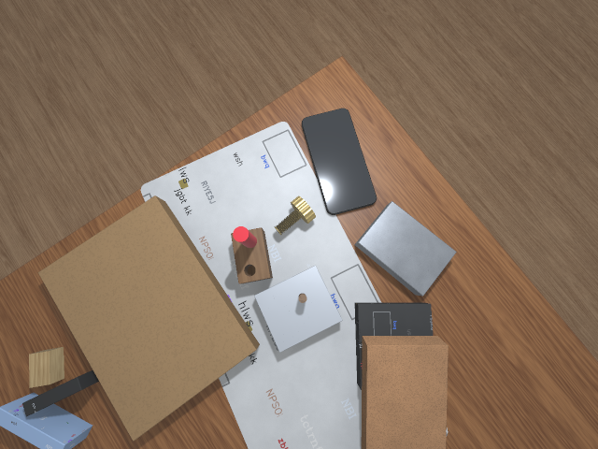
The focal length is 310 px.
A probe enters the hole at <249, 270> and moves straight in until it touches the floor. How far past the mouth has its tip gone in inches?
1.0 inches
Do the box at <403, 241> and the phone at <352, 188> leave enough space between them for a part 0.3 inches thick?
Yes
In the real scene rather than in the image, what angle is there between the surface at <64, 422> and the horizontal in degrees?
90 deg
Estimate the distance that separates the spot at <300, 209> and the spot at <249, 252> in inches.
3.4 inches
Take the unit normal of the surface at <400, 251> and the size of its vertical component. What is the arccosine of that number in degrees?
0 deg
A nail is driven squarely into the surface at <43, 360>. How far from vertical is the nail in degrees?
0 deg
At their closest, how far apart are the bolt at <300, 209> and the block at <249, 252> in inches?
0.6 inches
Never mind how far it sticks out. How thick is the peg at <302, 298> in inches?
0.4 inches
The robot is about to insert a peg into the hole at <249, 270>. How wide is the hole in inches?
0.6 inches
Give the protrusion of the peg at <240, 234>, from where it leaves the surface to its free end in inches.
2.6 inches
